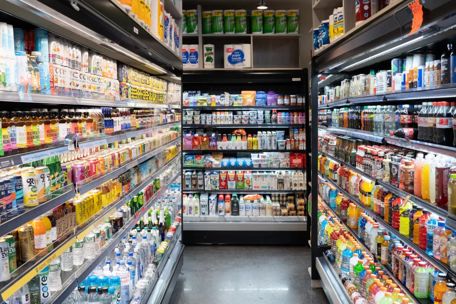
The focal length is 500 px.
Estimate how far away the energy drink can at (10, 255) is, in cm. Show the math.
Edge pixels: (7, 234), (15, 270)
True size ≈ 15.7 cm
Apparent size = sqrt((15 - 7)^2 + (270 - 234)^2) = 37 px
Depth = focal length * true size / apparent size = 500 * 15.7 / 37 = 212.2 cm
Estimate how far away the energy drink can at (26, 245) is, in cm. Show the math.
Edge pixels: (25, 224), (27, 261)
True size ≈ 16.6 cm
Apparent size = sqrt((27 - 25)^2 + (261 - 224)^2) = 37 px
Depth = focal length * true size / apparent size = 500 * 16.6 / 37 = 224.3 cm
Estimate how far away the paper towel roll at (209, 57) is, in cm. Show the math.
Edge pixels: (209, 44), (208, 68)
True size ≈ 33.6 cm
Apparent size = sqrt((209 - 208)^2 + (68 - 44)^2) = 24 px
Depth = focal length * true size / apparent size = 500 * 33.6 / 24 = 700.0 cm
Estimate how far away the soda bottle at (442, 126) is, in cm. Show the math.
Edge pixels: (444, 101), (444, 145)
True size ≈ 22.7 cm
Apparent size = 145 - 101 = 44 px
Depth = focal length * true size / apparent size = 500 * 22.7 / 44 = 258.0 cm
